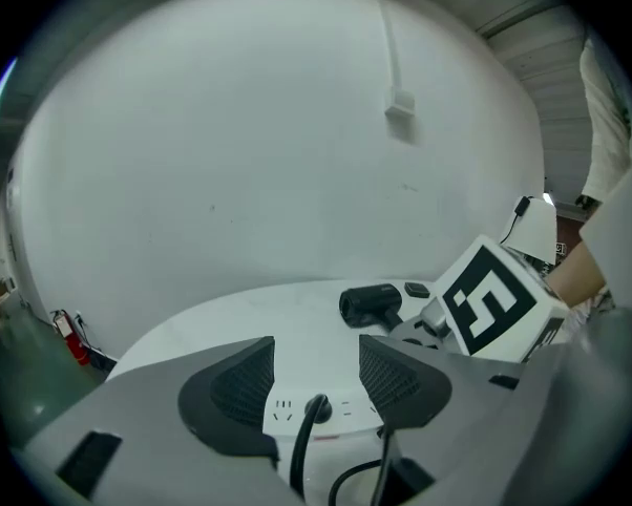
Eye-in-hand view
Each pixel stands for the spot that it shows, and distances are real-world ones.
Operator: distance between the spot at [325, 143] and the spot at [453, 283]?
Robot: 44.2 cm
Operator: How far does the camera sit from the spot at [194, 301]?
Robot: 44.8 cm
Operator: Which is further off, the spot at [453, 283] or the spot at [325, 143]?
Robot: the spot at [325, 143]
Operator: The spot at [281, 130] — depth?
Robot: 36.1 cm
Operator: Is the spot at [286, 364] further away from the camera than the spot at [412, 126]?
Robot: no
